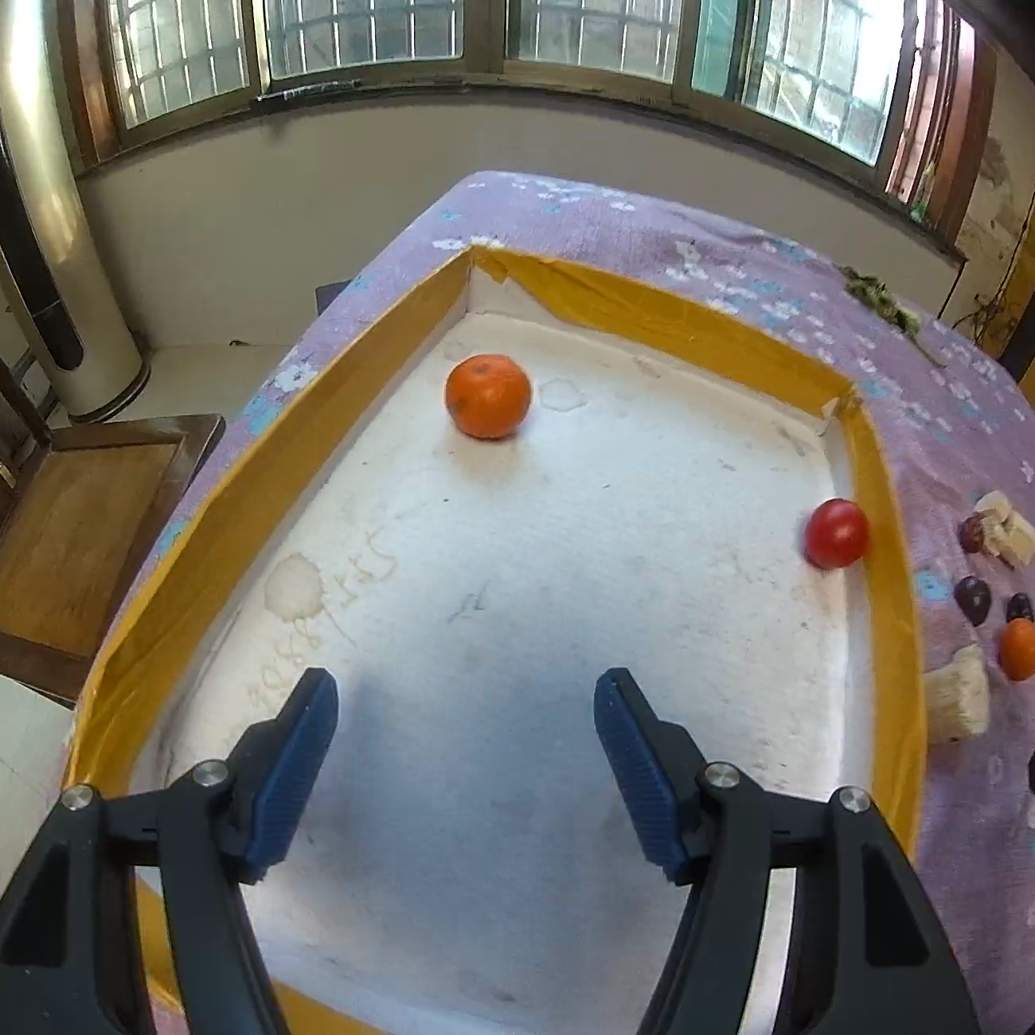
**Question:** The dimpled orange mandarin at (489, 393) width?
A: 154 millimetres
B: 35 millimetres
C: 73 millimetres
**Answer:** B: 35 millimetres

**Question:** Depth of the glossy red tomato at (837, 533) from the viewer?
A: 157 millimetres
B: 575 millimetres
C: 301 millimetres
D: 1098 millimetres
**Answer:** A: 157 millimetres

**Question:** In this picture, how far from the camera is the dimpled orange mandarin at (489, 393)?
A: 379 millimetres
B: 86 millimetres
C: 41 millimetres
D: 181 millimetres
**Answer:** D: 181 millimetres

